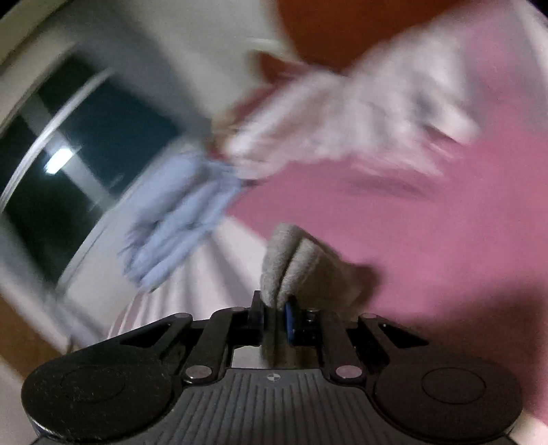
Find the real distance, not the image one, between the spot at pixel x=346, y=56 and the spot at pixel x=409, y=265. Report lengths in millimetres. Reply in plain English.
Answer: A string stretched from the spot at pixel x=346, y=56 to the spot at pixel x=409, y=265 would measure 854 mm.
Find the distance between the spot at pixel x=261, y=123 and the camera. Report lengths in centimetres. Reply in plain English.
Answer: The range from the camera to the spot at pixel x=261, y=123 is 76.0 cm.
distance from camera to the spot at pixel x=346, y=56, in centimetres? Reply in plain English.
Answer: From where the picture was taken, the spot at pixel x=346, y=56 is about 71.6 cm away.
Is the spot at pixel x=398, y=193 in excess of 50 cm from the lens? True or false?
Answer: False
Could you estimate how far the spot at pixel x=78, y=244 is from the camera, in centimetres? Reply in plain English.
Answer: The z-distance from the camera to the spot at pixel x=78, y=244 is 147.7 cm.
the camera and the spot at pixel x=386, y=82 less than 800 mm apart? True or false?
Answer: True
